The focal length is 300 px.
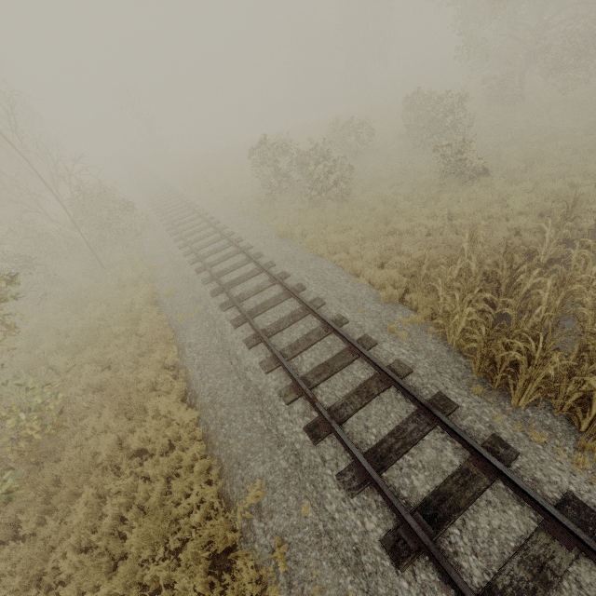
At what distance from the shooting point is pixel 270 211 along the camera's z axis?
15797mm

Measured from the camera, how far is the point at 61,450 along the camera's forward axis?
7.33m

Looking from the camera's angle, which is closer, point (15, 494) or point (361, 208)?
point (15, 494)

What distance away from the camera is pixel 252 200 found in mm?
18422

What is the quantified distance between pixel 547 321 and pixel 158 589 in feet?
29.5

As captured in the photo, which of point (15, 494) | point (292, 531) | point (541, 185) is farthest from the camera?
point (541, 185)

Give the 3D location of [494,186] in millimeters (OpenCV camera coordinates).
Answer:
(8120, -4610, 12344)

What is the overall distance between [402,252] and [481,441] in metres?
6.91

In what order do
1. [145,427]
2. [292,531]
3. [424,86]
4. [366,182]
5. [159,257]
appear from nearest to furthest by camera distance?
1. [292,531]
2. [145,427]
3. [159,257]
4. [366,182]
5. [424,86]

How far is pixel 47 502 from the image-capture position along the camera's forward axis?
643 centimetres

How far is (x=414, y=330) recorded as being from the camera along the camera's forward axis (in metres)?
7.21

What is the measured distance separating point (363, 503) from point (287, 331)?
13.9ft

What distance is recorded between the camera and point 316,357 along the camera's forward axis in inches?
277

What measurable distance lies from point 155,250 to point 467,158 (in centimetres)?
1481

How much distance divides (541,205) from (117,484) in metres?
14.6

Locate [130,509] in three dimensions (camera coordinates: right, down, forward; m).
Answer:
(-3.13, 3.97, 5.59)

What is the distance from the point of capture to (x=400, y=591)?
3.78 meters

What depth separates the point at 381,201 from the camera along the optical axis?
1386cm

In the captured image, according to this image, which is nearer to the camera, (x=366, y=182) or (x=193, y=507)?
(x=193, y=507)

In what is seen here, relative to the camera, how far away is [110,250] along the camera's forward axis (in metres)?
16.8

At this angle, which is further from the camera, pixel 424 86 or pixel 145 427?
pixel 424 86

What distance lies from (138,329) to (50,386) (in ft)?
12.4
